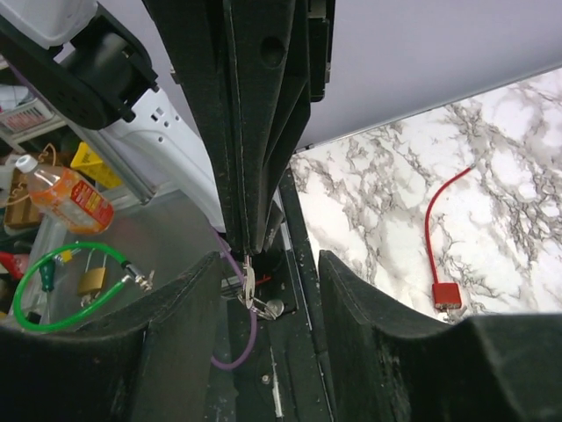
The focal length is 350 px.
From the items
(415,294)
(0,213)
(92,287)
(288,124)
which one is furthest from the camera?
(0,213)

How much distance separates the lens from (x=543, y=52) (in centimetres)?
70.1

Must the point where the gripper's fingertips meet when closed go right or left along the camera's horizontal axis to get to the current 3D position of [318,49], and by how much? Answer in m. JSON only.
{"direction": "right", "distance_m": 0.021}

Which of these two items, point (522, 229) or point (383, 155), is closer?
point (522, 229)

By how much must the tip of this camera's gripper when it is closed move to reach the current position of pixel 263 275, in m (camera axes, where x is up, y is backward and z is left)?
(-0.083, -0.418, 0.026)

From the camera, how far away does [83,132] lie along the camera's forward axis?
0.622 m

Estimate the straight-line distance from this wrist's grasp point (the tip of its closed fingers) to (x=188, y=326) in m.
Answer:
0.059

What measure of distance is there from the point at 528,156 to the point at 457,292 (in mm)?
292

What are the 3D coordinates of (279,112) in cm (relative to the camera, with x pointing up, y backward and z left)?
(4.2, -14.4, 0.2)

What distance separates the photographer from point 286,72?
141 mm

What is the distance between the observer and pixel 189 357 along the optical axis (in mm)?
96

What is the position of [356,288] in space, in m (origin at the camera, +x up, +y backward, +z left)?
(-0.022, -0.098, -0.021)

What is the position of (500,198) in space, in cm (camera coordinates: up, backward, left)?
(2.3, -53.9, -34.3)

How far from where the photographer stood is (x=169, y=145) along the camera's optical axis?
374 mm

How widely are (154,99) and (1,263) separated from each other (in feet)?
1.872

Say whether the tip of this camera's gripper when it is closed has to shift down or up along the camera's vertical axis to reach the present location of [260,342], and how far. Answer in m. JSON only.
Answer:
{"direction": "down", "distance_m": 0.171}

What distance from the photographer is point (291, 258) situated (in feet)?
1.914

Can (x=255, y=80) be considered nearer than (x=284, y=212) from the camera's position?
Yes

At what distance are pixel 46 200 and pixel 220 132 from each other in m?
0.676

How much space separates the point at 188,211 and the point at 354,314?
2.197ft

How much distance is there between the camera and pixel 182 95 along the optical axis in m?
0.634

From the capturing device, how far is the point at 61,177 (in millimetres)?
651

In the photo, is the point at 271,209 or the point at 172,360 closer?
the point at 172,360

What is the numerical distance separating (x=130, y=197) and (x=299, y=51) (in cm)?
75.4

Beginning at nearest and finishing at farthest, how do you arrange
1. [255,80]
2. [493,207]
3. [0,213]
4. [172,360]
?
1. [172,360]
2. [255,80]
3. [493,207]
4. [0,213]

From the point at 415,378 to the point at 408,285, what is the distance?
48.6 centimetres

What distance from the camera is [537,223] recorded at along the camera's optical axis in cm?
49.8
